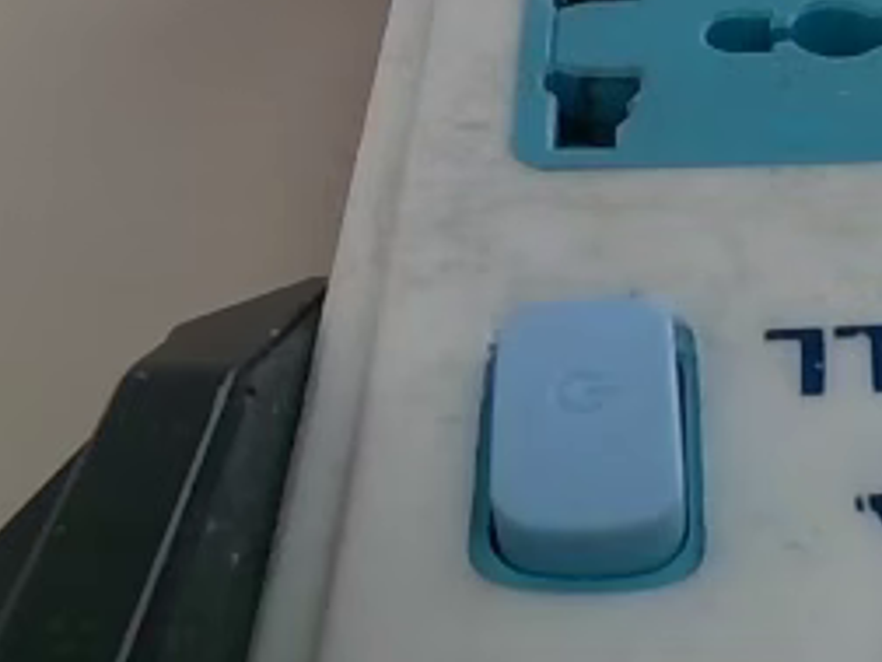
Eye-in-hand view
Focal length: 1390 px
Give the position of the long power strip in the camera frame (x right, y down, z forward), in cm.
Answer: [0.9, 1.9, 7.1]
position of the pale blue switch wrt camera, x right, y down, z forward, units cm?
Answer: [-0.1, 1.0, 7.5]
